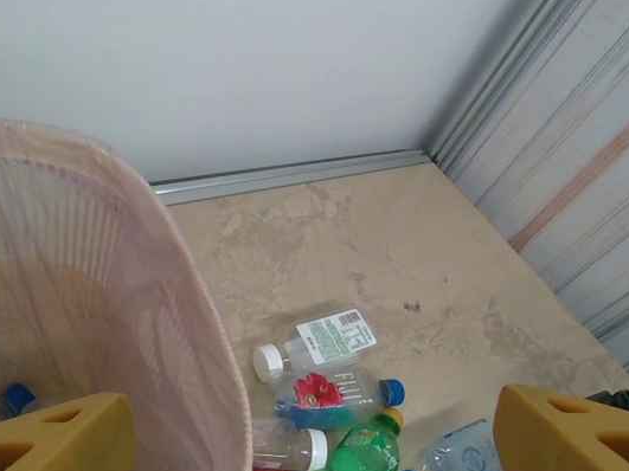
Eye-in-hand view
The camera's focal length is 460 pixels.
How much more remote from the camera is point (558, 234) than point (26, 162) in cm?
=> about 64.1cm
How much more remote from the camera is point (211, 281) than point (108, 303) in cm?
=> about 28.8cm
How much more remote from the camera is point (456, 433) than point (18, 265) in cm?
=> about 21.0cm
